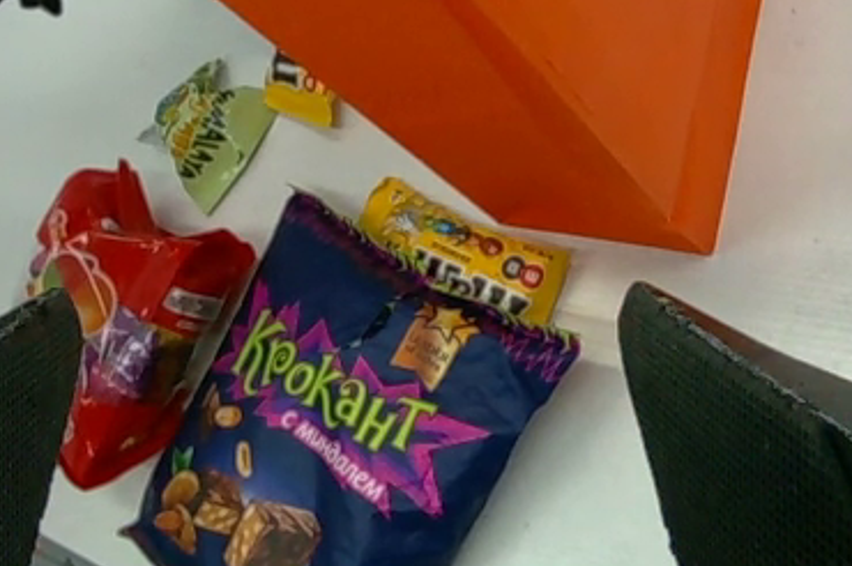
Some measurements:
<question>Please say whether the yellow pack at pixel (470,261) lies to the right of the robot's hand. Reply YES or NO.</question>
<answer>YES</answer>
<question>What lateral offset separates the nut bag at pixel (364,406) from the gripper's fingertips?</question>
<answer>4 millimetres to the right</answer>
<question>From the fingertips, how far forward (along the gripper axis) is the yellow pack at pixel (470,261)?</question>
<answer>approx. 176 millimetres</answer>
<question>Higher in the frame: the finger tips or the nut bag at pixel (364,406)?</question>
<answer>the finger tips</answer>
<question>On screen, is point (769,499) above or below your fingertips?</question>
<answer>below</answer>
